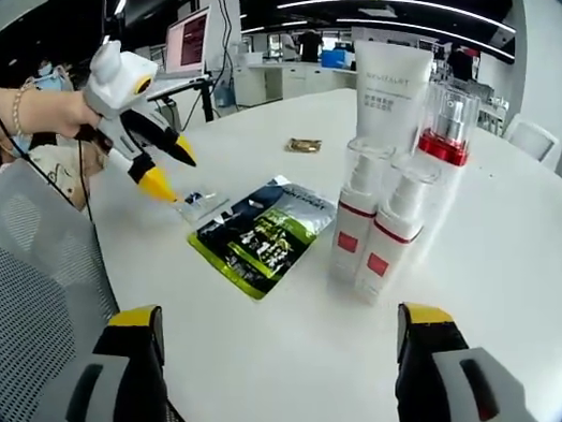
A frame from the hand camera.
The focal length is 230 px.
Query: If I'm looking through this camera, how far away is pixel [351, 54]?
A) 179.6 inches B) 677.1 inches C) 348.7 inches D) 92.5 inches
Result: D
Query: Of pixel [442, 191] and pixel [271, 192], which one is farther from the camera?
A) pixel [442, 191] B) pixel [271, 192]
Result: B
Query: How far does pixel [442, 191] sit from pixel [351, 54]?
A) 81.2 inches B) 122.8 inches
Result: B
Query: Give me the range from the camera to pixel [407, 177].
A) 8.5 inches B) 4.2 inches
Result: B
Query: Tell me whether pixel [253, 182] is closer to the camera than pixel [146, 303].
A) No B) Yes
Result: A
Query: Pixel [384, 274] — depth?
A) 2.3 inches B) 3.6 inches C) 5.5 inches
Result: C
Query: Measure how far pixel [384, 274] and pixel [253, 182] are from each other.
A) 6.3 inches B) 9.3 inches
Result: B
